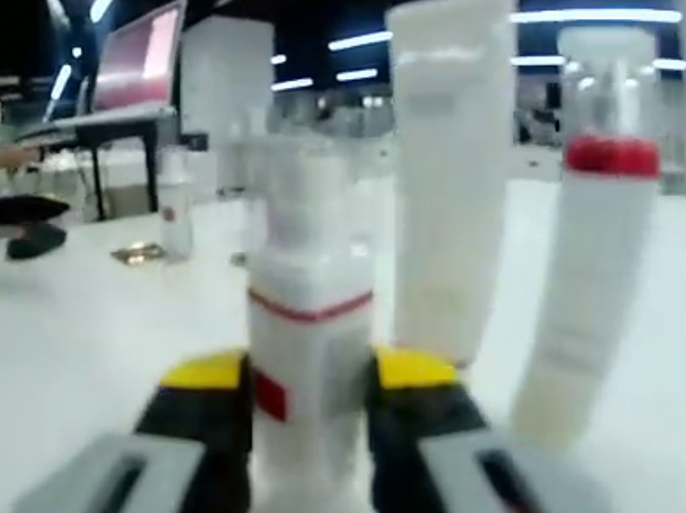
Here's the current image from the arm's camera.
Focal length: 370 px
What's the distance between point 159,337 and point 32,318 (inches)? 4.8 in
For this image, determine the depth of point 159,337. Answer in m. 0.228 m
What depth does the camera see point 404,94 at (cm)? 14.0 cm
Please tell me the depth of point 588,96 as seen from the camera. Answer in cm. 9.6 cm
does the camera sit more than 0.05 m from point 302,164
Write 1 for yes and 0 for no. 1
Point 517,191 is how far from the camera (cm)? 76.0 cm
